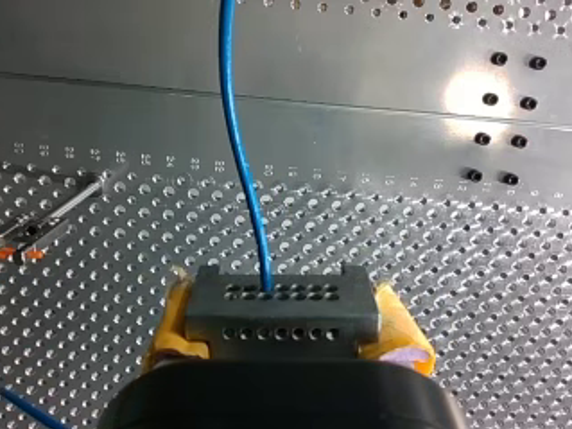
1. Quick one: the point at x=24, y=130 or the point at x=69, y=379, which is farther out from the camera?
The point at x=69, y=379
2. I'd like the distance from the camera to the point at x=208, y=38. (Unit: inches)
Approx. 16.1 inches
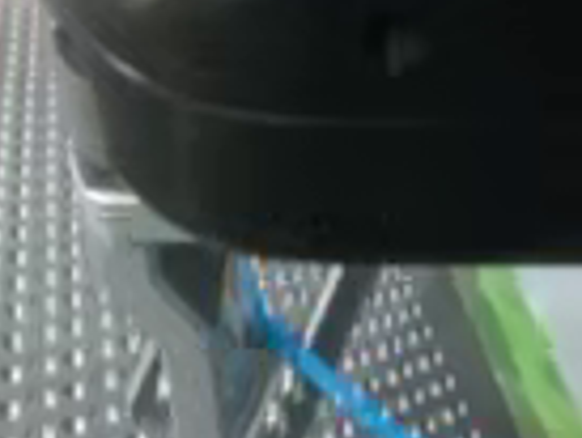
3. Quick one: the point at x=48, y=384 or the point at x=61, y=223, which is farther out from the camera?
The point at x=61, y=223
4. I'd like the distance from the camera to the point at x=2, y=201. (Unit: inches)
Approx. 20.2 inches
